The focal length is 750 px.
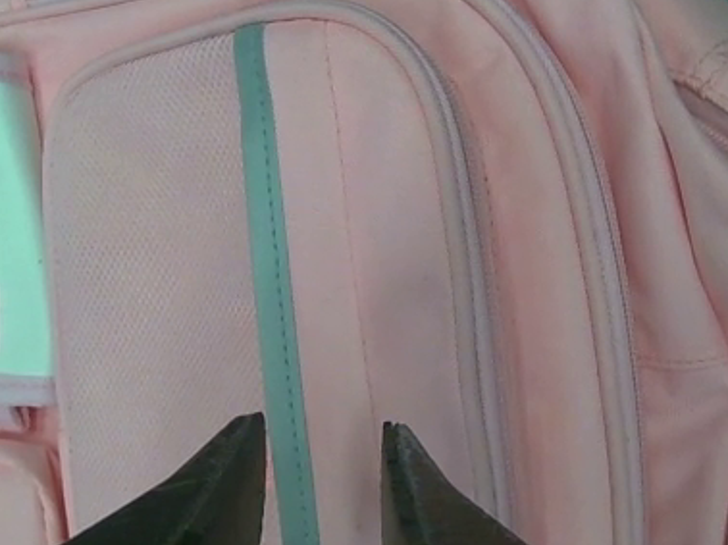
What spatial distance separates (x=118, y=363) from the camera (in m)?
0.226

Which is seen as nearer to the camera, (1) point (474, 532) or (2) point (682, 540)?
(1) point (474, 532)

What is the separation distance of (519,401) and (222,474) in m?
0.108

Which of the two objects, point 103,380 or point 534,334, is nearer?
point 534,334

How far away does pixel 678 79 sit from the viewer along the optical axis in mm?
195

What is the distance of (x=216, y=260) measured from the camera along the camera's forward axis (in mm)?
213

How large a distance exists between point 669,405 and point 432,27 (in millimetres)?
119

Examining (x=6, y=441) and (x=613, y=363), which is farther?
(x=6, y=441)

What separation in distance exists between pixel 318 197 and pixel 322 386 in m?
0.049

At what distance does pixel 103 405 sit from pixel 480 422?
0.117 metres

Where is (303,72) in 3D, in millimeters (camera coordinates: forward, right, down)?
(201, -16, -53)

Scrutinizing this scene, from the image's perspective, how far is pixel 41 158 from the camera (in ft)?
0.829

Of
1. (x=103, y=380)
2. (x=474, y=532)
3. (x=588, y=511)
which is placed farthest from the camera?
(x=103, y=380)

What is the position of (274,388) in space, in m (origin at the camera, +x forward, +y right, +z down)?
(0.198, -0.024, 0.031)

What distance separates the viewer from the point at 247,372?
20.8 centimetres

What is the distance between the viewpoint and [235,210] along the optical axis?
8.28 inches

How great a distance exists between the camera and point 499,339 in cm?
19.2

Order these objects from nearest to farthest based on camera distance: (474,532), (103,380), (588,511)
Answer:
(474,532) → (588,511) → (103,380)

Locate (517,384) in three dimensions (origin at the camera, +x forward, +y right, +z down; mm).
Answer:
(196, 40, 29)

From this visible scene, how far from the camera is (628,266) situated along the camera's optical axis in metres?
0.197

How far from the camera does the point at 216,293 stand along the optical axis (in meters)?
0.213

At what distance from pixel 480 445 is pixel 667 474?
0.170 feet

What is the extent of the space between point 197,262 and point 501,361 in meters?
0.090
